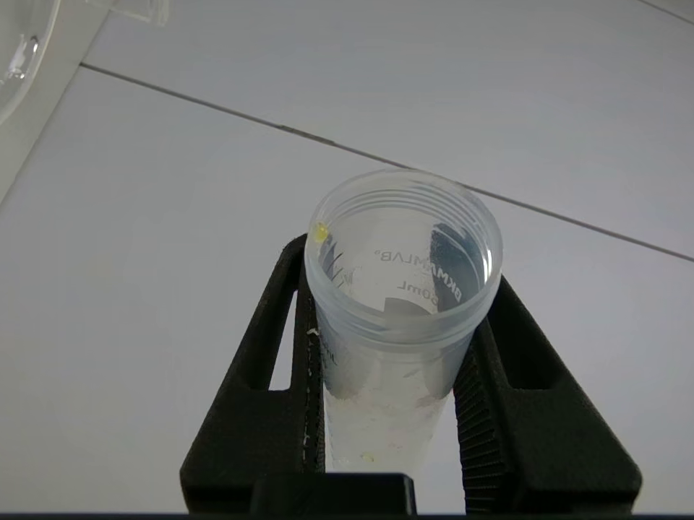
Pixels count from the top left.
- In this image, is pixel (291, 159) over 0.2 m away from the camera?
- yes
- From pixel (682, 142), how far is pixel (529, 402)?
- 0.528 m
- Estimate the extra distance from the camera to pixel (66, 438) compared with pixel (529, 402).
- 0.142 m
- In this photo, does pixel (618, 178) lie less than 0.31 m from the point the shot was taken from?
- no
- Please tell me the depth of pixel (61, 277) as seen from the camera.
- 0.277 m
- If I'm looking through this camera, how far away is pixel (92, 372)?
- 0.262 m
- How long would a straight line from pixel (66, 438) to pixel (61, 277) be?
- 0.092 m
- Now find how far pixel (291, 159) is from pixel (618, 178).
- 0.314 m
